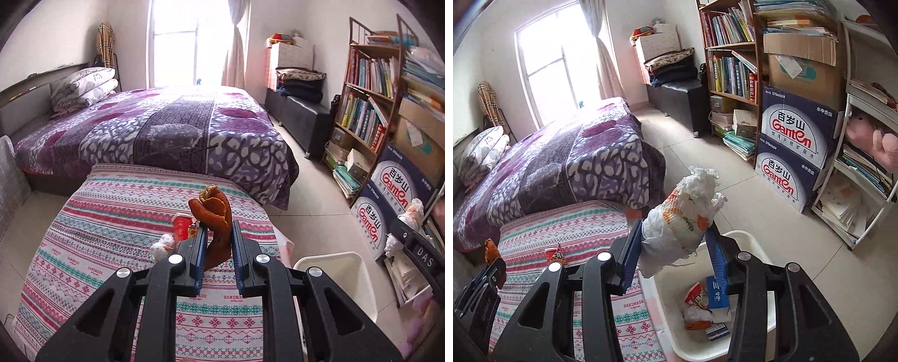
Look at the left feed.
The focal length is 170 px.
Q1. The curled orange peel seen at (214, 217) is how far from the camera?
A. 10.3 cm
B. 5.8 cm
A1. A. 10.3 cm

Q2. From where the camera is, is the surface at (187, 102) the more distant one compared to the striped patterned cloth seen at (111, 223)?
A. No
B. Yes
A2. B. Yes

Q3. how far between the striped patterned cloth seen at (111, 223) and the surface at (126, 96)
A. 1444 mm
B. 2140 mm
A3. A. 1444 mm

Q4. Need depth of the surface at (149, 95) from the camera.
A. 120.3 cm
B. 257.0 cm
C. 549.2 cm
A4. A. 120.3 cm

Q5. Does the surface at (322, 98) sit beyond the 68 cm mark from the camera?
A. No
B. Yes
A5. B. Yes

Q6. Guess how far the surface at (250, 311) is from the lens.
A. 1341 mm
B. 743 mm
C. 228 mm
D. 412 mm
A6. C. 228 mm

